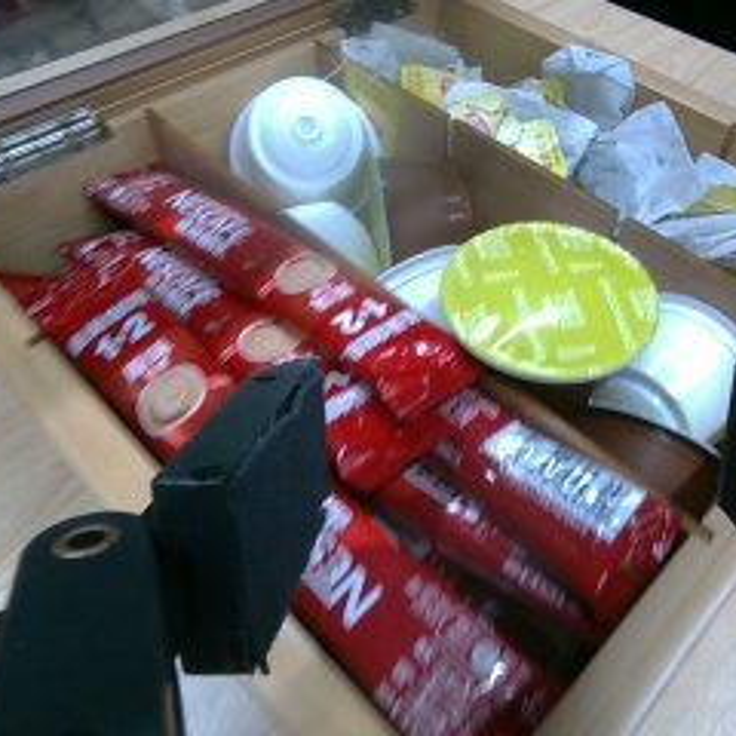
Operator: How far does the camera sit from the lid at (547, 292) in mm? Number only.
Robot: 159
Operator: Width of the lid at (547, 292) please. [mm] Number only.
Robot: 52
